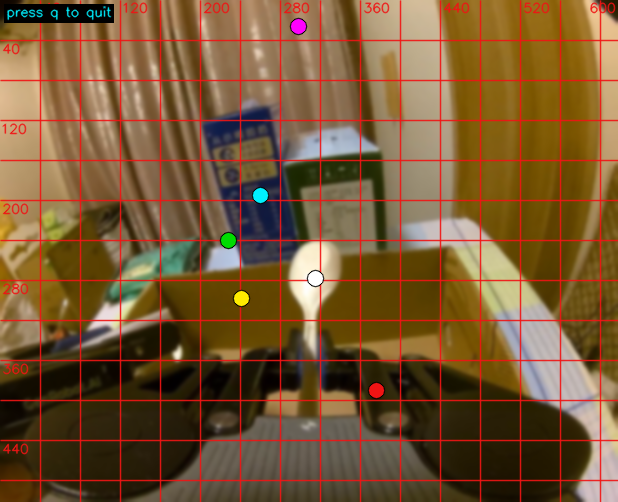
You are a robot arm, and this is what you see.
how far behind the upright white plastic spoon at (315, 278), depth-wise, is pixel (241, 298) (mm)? 157
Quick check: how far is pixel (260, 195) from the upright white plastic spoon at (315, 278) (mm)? 250
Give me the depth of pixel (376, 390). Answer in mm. 66
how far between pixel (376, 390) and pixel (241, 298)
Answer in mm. 251
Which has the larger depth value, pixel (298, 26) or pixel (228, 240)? pixel (228, 240)
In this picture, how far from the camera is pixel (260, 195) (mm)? 365
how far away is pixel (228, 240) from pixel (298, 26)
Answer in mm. 1072
